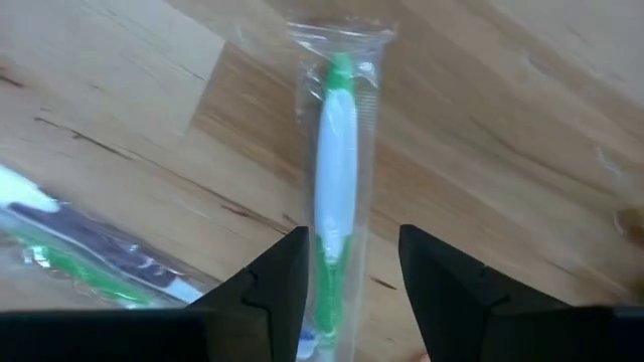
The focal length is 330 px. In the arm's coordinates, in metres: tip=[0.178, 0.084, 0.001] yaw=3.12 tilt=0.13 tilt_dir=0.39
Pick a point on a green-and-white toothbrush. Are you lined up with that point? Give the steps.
Green-and-white toothbrush: at (335, 190)
Where the gripper would land: (361, 216)
Gap right in the picture ≈ -0.009 m
Gap up in the picture ≈ 0.014 m
Picture right, in the arm's axes = (cos(yaw), sin(yaw)) = (cos(3.12), sin(3.12)) = (-1.000, 0.022)
Picture up, in the arm's axes = (-sin(yaw), cos(yaw)) = (-0.022, -1.000)
Move = gap right * picture right + gap up * picture up = -0.009 * (-1.000, 0.022) + 0.014 * (-0.022, -1.000) = (0.009, -0.014) m
Target = tip + move = (0.178, 0.084) + (0.009, -0.014) = (0.187, 0.070) m
Distance to move = sqrt(0.009^2 + (-0.014)^2) = 0.017 m
Lined up (within 0.02 m)? 0.017 < 0.02, so yes
